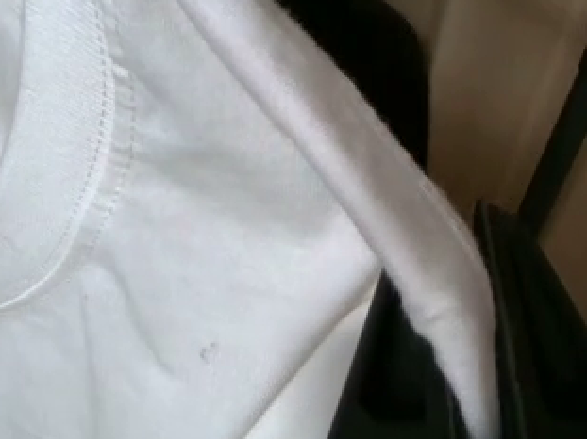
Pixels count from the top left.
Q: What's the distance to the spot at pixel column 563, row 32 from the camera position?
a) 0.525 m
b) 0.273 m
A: a) 0.525 m
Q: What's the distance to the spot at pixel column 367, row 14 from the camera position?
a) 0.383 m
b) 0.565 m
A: b) 0.565 m
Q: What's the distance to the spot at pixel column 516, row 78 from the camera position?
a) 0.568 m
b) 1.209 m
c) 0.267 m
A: a) 0.568 m
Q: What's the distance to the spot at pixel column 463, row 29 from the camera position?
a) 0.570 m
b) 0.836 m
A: a) 0.570 m
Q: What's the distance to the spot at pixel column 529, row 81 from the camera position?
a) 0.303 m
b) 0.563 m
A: b) 0.563 m
